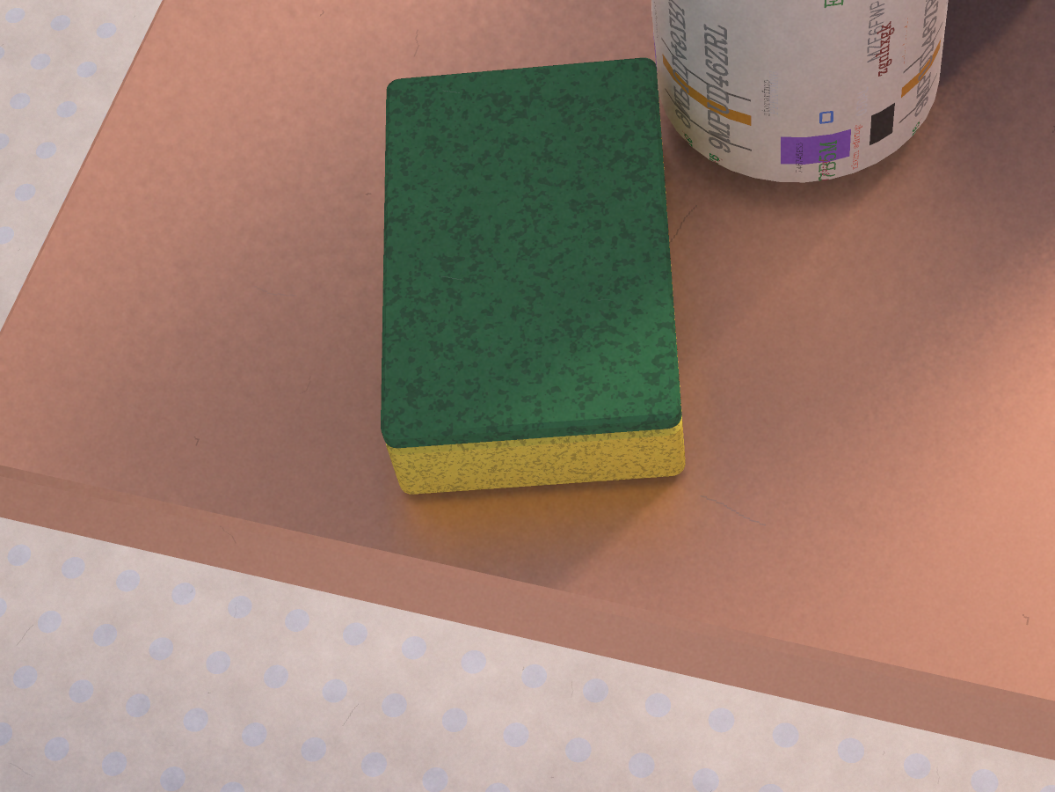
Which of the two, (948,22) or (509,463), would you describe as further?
(948,22)

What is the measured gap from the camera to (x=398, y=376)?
44.7 centimetres

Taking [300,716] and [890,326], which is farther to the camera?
[300,716]

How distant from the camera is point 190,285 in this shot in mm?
501

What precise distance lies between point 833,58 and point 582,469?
109mm

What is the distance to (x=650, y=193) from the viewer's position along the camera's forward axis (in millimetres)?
465

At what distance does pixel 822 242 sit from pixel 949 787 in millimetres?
896

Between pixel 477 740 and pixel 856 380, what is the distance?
0.931m

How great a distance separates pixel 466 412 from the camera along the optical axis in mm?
440

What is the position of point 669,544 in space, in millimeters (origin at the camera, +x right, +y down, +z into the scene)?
(32, 33, 451)

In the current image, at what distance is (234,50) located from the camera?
1.771 feet

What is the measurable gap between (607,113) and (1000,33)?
0.369ft

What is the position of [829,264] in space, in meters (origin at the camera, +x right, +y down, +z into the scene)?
(0.073, -0.032, 0.485)

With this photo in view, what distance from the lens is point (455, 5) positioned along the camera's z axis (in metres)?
0.540

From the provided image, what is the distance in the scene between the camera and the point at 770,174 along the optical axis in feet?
1.606

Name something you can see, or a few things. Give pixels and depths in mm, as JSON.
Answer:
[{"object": "sponge", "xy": [527, 280], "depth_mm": 456}]

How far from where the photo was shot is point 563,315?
450mm
